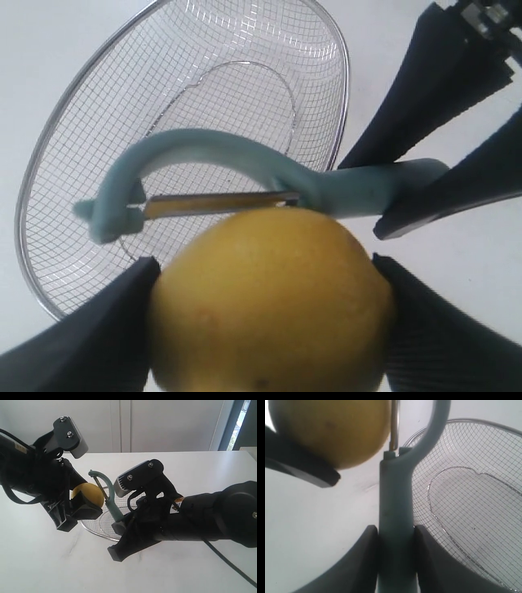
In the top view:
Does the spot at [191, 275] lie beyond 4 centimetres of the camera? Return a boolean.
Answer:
True
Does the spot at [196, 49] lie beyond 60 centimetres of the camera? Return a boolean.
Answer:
False
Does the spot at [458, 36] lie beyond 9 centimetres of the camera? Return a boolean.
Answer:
True
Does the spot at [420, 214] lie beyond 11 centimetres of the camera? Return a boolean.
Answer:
True
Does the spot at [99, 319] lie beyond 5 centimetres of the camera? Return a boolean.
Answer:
True
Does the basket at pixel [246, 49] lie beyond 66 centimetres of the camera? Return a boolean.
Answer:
False
